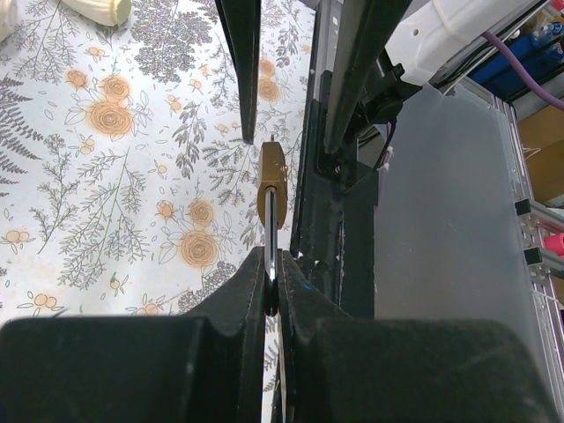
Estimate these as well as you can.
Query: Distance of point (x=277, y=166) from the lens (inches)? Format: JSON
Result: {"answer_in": 5.5}
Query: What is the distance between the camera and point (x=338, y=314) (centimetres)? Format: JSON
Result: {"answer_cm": 8.0}
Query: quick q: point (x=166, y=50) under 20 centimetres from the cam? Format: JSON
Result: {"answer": false}
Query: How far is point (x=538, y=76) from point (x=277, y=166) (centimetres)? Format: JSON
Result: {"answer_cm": 274.5}
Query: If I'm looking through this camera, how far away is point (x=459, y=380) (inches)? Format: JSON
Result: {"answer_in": 1.2}
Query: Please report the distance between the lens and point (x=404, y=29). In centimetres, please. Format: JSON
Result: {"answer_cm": 38.2}
